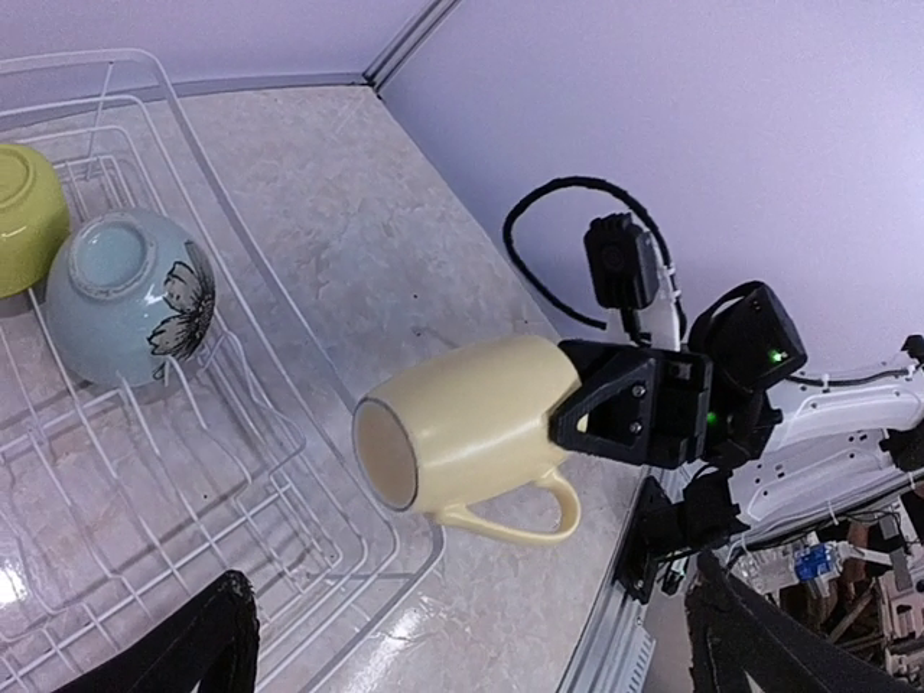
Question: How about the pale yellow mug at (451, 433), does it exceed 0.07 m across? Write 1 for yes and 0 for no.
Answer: 1

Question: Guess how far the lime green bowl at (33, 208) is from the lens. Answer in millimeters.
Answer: 223 mm

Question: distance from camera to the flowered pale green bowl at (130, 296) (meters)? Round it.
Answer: 0.23 m

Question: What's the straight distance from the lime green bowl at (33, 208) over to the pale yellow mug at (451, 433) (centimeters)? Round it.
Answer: 28 cm

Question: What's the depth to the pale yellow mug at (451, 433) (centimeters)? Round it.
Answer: 22 cm

